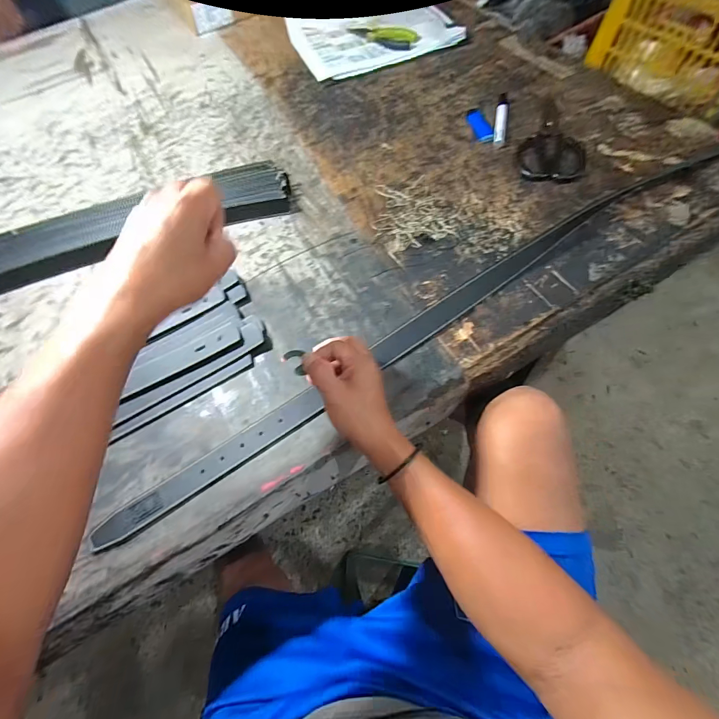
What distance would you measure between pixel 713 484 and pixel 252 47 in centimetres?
165.0

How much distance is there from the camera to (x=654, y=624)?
0.929 meters

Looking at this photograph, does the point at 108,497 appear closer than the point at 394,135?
Yes

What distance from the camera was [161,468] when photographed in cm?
40.8

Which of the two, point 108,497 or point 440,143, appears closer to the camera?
point 108,497

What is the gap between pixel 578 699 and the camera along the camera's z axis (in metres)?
0.243

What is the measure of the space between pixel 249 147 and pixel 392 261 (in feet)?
1.212

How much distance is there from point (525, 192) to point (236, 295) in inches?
18.02

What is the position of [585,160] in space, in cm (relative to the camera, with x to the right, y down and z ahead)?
(35.1, -30.9, 56.3)

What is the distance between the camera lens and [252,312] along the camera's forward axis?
493mm

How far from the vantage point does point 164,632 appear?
3.152ft

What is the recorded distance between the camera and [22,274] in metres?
0.591

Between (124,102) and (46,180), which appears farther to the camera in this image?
(124,102)

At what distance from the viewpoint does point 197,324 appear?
0.477 m

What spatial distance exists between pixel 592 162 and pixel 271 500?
0.672 meters

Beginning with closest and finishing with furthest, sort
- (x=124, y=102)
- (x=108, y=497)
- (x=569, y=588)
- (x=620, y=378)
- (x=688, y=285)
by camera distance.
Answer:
(x=569, y=588) < (x=108, y=497) < (x=124, y=102) < (x=620, y=378) < (x=688, y=285)

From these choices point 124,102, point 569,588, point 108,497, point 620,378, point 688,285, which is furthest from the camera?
point 688,285

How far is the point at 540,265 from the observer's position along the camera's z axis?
49.1 centimetres

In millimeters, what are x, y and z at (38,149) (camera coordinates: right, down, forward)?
(-593, -388, 670)

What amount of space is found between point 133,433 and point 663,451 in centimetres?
141.5

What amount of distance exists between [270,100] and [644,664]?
3.035 feet

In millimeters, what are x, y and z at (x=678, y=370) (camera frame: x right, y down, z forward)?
(1032, 37, 1171)

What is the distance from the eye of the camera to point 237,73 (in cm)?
75.5
